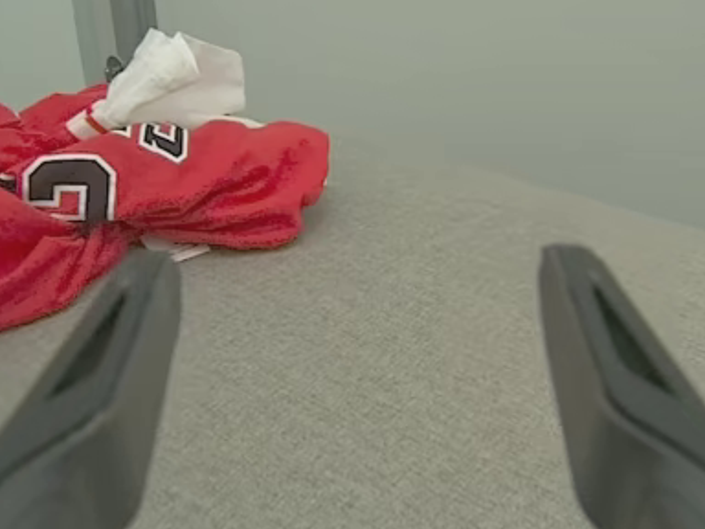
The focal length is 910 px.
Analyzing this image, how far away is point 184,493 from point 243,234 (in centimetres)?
16.1

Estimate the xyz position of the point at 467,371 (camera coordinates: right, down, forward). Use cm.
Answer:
(4.5, 4.2, 36.0)

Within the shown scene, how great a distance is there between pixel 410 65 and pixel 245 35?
0.226 meters

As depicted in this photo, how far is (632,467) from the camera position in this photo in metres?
0.085

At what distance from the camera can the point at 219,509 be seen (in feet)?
0.999

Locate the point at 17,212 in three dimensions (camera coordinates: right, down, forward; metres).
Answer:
(-0.149, -0.023, 0.399)

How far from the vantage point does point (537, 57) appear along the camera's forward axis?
0.801 metres

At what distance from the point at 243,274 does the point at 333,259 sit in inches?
1.72

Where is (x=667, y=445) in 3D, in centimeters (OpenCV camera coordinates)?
(2.8, 1.6, 8.2)

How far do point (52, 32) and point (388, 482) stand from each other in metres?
0.804

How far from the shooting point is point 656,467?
8.1cm

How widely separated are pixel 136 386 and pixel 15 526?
2.1cm

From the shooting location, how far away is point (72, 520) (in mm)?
80

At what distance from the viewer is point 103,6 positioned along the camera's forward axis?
1.038m

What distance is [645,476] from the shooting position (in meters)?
0.083

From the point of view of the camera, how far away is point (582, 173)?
2.693 feet

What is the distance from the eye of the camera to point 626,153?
788 millimetres
